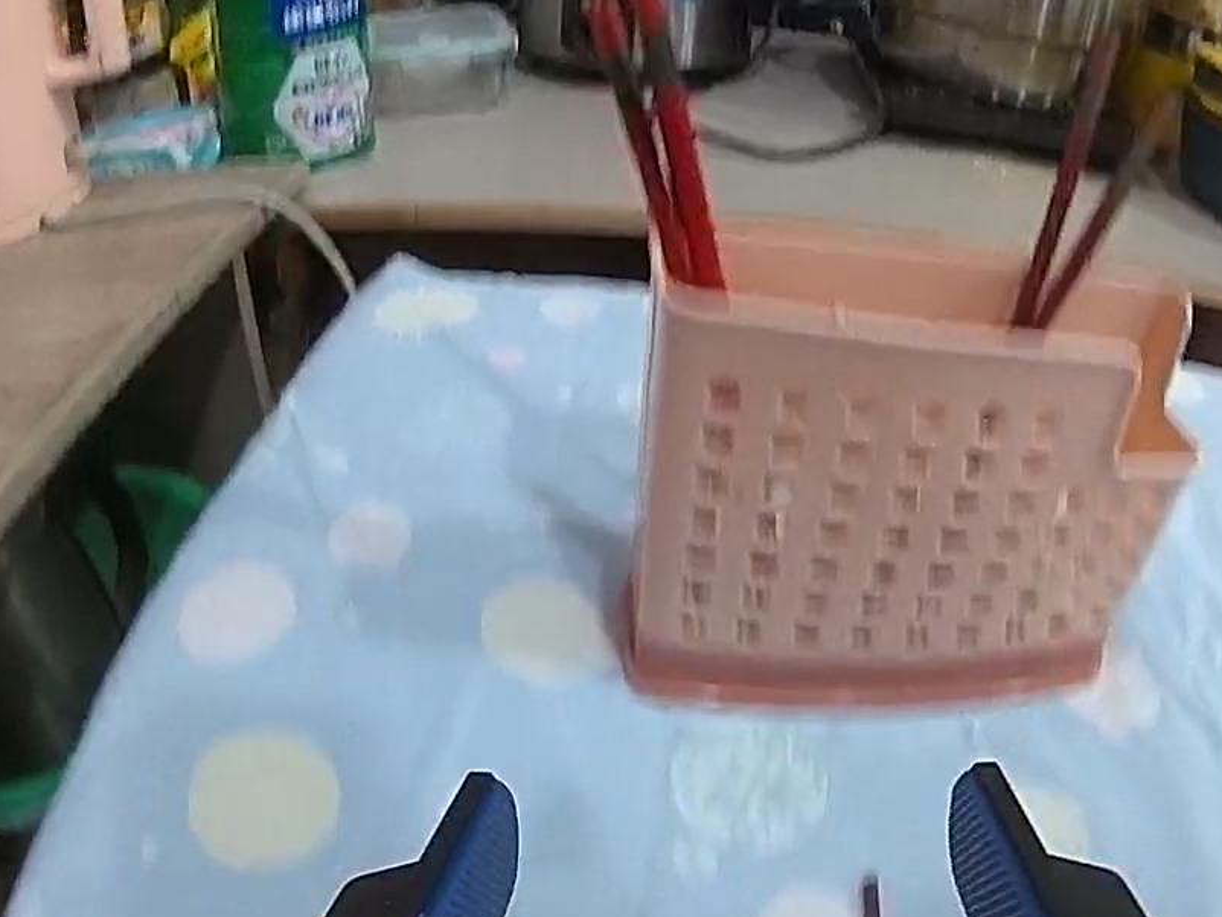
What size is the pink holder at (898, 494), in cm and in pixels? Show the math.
Physical size ≈ 15.6 cm
Edge pixels: (897, 705), (933, 246)
Size in the image = √((933 - 897)² + (705 - 246)²) = 460 px
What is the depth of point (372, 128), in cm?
65.0
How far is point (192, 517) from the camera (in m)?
0.633
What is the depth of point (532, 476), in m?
0.394
